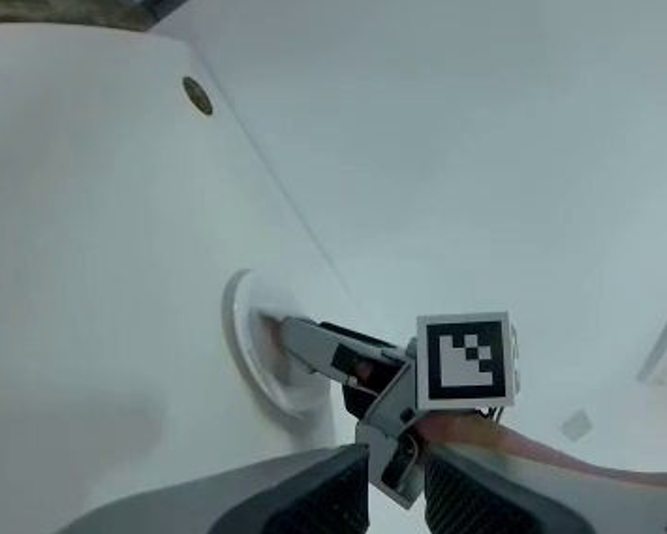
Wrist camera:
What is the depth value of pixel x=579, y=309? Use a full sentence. In this image, the depth of pixel x=579, y=309 is roughly 75.6 centimeters.
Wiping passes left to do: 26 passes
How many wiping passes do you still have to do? I still have 26 passes left to do.
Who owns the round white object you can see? I can't tell from the photo.
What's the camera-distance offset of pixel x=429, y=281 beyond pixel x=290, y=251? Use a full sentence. Behind pixel x=290, y=251, at a greater camera distance, sits pixel x=429, y=281, by 20.8 centimeters.
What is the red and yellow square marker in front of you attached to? The square marker is actually black and white, and it's attached to a grey mechanical device.
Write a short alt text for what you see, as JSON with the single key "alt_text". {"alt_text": "A grey mechanical device with a square marker reaches a round white object against a pale surface."}
